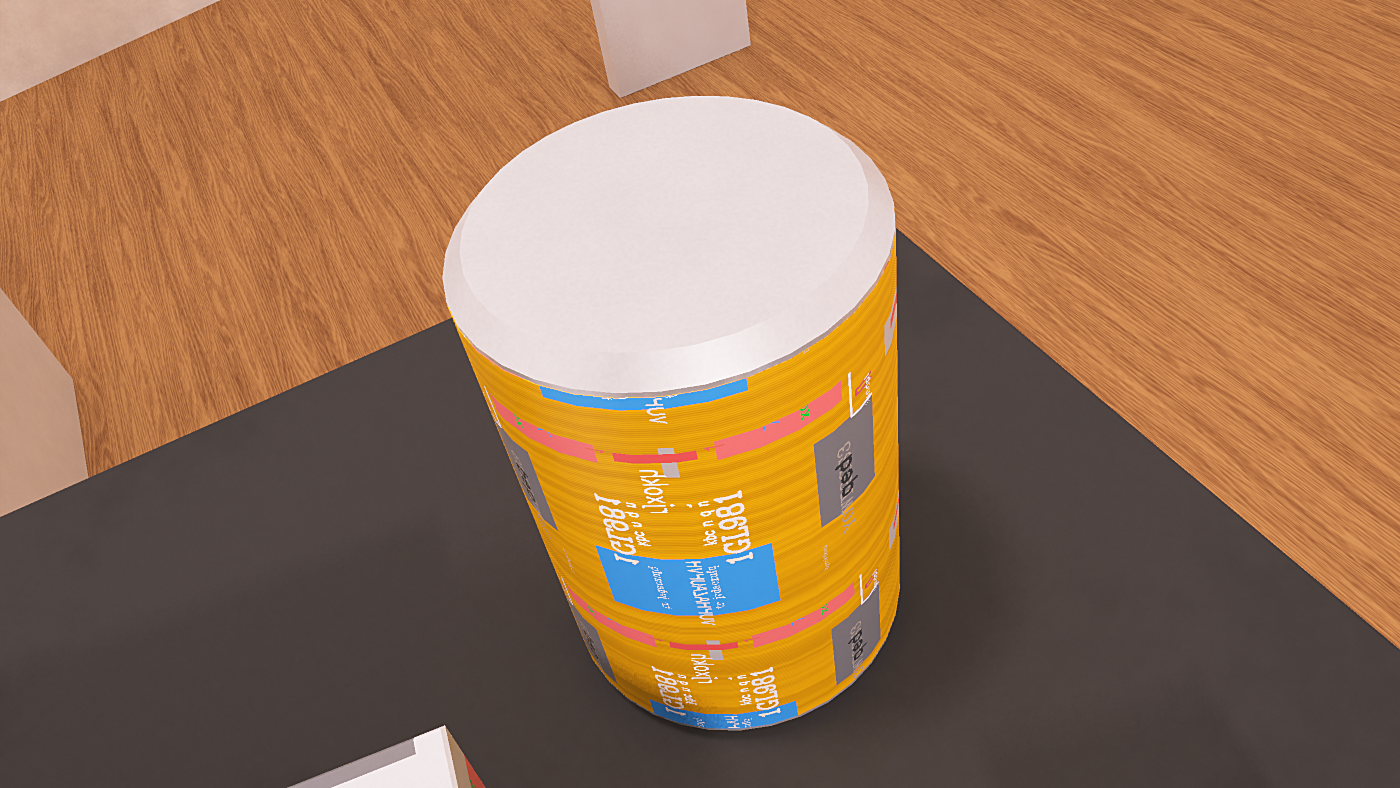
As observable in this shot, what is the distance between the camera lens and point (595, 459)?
16.6 centimetres

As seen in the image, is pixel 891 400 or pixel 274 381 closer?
pixel 891 400

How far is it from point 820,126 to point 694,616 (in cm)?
8.8

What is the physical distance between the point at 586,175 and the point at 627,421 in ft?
0.163

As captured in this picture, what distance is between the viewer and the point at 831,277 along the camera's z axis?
158mm

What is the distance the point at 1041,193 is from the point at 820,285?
1.770 m

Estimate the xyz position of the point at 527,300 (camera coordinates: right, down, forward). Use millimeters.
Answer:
(-26, -14, 164)

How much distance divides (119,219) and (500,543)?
2203 millimetres

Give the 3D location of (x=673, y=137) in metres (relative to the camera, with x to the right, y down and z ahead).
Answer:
(-0.005, -0.044, 0.189)

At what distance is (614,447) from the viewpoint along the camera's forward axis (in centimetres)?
16.2

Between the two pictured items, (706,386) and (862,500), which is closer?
(706,386)

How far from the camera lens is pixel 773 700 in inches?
8.58

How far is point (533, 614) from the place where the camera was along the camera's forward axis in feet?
0.843

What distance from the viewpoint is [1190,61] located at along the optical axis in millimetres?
2013

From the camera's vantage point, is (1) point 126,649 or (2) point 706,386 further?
(1) point 126,649

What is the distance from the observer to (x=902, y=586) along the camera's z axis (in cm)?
24.8

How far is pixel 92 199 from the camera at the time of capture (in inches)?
87.14
